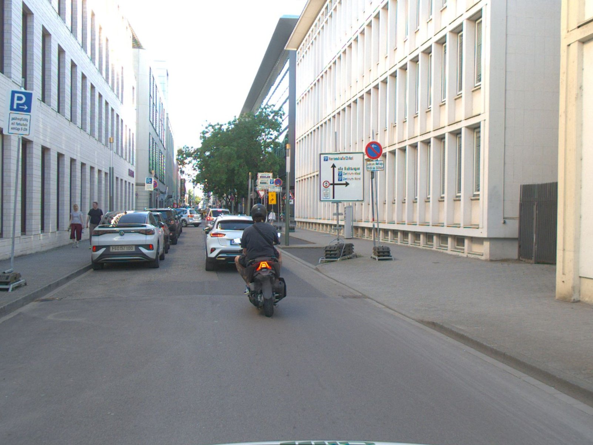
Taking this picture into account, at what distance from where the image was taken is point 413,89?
78.3 feet

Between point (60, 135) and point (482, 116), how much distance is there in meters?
16.2

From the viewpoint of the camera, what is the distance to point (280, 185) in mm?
44562

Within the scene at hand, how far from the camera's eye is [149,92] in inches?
2554

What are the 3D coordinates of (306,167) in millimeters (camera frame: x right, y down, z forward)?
(766, -4153, 47013)

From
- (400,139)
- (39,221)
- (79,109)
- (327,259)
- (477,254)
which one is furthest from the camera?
(79,109)

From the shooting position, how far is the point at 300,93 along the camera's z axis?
5070 centimetres

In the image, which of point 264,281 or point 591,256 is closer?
point 264,281

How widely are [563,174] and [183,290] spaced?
752cm

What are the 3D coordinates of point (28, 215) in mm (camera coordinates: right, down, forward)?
(-9072, -238, 20233)

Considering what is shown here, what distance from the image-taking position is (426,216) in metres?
22.6

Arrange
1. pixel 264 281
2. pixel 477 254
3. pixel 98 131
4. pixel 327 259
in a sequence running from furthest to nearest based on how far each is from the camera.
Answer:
pixel 98 131
pixel 327 259
pixel 477 254
pixel 264 281

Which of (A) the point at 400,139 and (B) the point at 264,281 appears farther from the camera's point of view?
(A) the point at 400,139

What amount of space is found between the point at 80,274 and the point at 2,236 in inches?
154

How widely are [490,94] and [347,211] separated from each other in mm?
14817

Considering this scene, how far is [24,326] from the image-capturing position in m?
8.67

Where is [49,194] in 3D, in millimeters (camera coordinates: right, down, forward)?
(-9330, -1013, 22581)

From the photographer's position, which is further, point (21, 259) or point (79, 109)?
point (79, 109)

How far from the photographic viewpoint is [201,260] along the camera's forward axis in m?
19.8

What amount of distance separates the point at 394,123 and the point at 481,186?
30.9 ft

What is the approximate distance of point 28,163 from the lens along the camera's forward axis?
20.2 metres

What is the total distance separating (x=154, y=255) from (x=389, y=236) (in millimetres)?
12831

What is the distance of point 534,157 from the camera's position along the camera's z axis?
57.2ft
